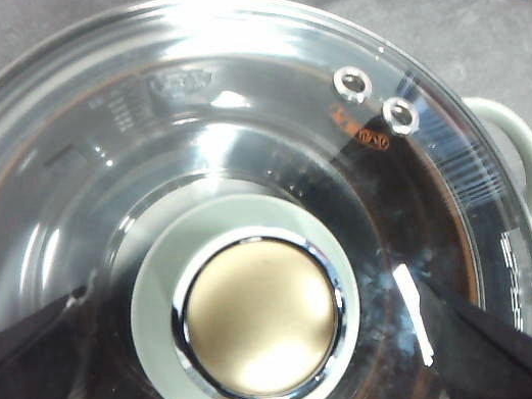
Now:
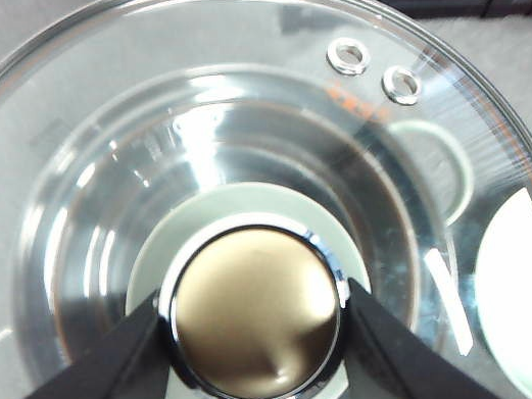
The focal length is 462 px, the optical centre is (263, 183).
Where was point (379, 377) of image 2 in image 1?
on the gripper
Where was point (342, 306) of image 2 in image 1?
moved
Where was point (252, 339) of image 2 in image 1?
moved
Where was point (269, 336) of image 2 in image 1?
moved
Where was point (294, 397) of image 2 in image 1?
moved
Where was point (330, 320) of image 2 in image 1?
moved
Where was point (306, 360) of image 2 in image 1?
moved
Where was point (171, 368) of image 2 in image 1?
on the gripper
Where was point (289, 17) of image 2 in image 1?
out of view
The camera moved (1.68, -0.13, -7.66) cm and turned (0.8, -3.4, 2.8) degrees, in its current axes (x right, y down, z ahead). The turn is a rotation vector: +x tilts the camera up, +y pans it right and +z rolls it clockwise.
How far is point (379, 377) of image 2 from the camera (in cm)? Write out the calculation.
Match in image 1: it moves with the camera, so can't triangulate
Estimated depth ≈ 8.9 cm
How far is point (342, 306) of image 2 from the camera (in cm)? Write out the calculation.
Match in image 1: it moved, so can't triangulate
Estimated depth ≈ 11.0 cm
